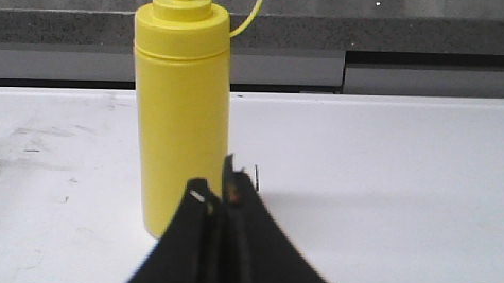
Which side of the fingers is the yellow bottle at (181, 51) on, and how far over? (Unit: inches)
left 0.8 in
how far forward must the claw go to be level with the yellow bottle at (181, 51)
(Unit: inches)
7.8 in
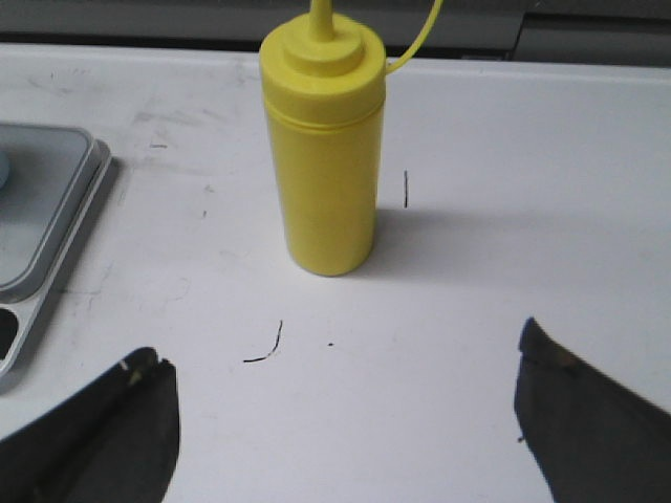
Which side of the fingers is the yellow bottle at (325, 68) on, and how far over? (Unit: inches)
left 0.3 in
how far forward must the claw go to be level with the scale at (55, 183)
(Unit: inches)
10.0 in
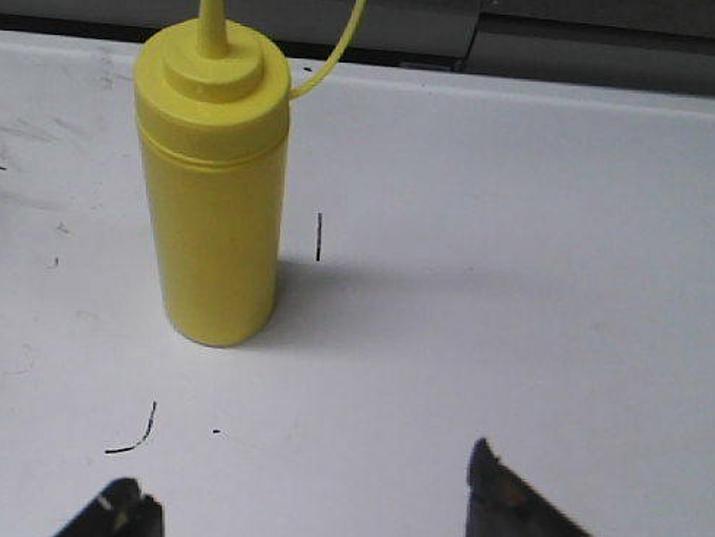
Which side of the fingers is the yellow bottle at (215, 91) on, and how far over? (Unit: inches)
left 1.3 in
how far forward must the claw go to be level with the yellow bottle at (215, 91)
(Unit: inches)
7.1 in
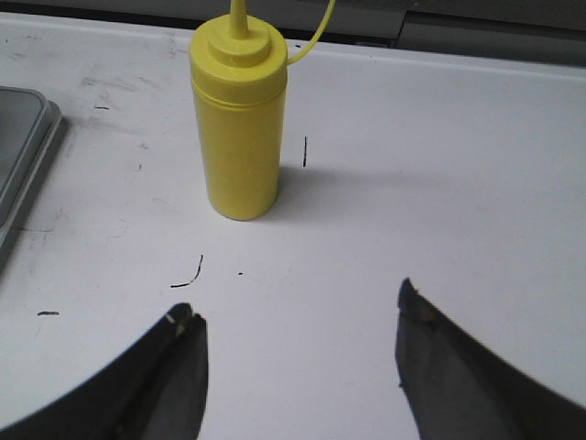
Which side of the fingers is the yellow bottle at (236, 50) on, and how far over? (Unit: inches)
left 1.4 in
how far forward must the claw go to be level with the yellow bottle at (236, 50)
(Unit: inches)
7.1 in
